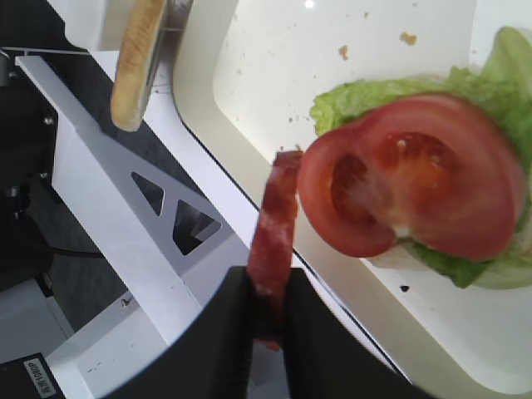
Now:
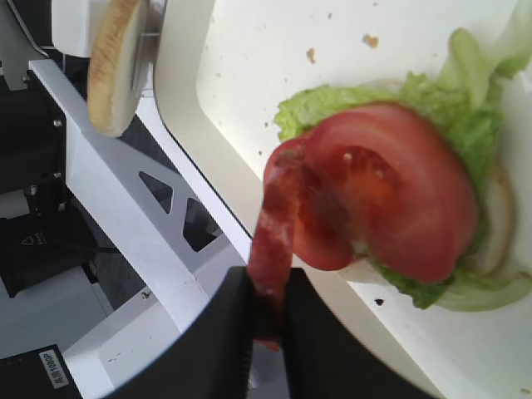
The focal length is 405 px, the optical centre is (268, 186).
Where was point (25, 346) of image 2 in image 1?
out of view
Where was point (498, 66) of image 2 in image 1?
out of view
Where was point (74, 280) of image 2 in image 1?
[29, 293]
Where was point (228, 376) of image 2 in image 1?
on the gripper
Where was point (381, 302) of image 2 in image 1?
[406, 288]
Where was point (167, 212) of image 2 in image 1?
[158, 214]
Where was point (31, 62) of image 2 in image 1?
[18, 58]
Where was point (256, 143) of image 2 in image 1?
[278, 138]
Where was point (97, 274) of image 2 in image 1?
[52, 288]
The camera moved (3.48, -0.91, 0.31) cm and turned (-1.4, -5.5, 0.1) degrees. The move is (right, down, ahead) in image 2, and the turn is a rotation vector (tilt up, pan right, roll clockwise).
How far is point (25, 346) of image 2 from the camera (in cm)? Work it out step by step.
Match in image 1: out of view, so can't triangulate
Depth by eye ~ 280.1 cm
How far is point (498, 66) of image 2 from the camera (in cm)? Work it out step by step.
Match in image 1: out of view, so can't triangulate
Depth by eye ~ 12.4 cm
